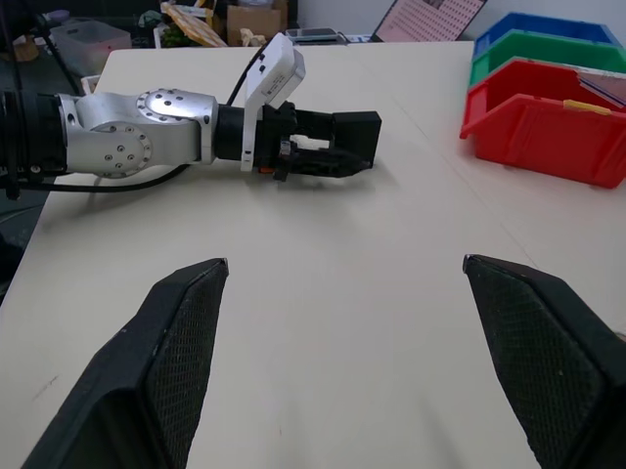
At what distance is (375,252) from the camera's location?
0.999 ft

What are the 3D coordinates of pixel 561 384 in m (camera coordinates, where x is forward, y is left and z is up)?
(0.065, -0.043, -0.025)

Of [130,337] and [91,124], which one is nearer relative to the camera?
[130,337]

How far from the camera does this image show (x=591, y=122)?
357 millimetres

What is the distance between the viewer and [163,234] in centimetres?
30.4

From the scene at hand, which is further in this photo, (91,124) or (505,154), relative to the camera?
(505,154)

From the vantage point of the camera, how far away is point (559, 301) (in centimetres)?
7.1

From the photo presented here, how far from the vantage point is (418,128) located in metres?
0.464

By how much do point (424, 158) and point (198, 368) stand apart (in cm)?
38.3

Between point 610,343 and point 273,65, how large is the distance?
279mm

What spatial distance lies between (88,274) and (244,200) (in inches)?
5.25

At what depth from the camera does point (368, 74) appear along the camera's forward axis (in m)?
0.581

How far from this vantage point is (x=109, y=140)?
0.296 m

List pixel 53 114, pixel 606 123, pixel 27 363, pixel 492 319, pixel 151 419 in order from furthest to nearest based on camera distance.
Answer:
pixel 606 123 > pixel 53 114 > pixel 27 363 > pixel 492 319 > pixel 151 419

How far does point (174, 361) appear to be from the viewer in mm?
67

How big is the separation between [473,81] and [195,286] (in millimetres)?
546

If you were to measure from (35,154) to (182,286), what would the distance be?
272 mm

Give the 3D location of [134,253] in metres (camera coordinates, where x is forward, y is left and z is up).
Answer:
(0.288, 0.131, -0.014)

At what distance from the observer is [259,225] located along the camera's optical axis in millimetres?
318

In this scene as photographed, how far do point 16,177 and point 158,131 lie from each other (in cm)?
10.5

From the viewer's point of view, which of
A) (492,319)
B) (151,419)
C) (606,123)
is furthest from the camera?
(606,123)

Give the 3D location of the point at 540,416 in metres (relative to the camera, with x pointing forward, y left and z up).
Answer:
(0.070, -0.042, -0.033)

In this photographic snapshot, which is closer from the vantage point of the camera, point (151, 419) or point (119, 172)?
point (151, 419)
